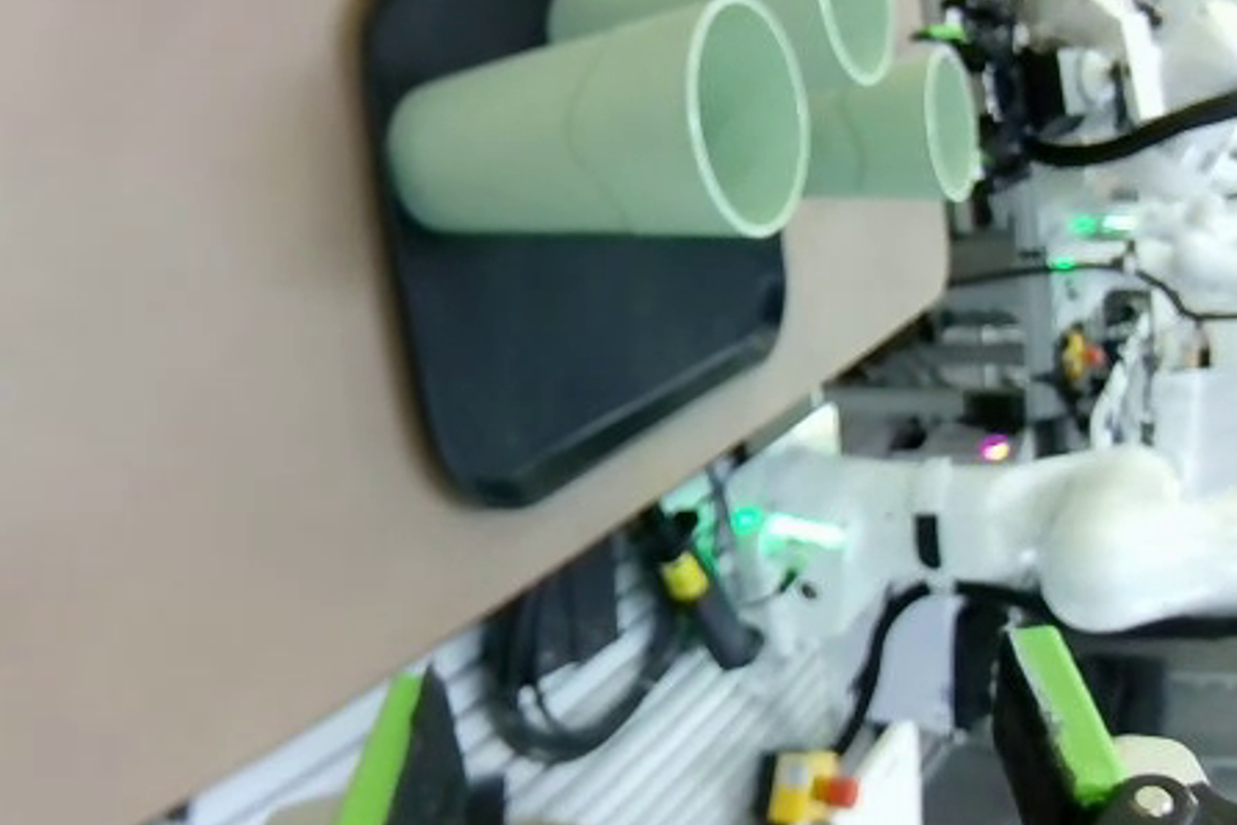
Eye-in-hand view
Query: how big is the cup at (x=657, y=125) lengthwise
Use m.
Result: It comes to about 0.171 m.
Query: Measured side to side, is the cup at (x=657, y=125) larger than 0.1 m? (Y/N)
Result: N
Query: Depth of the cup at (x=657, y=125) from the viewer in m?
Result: The cup at (x=657, y=125) sits about 0.326 m away.
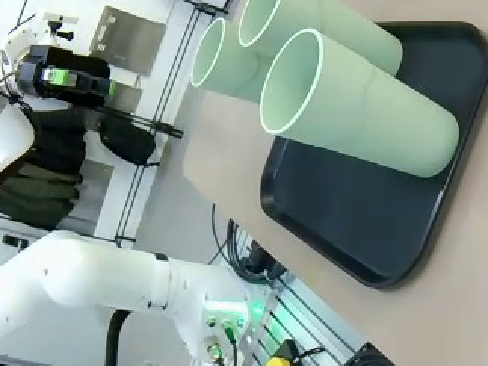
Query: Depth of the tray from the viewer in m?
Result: The tray sits about 0.547 m away.
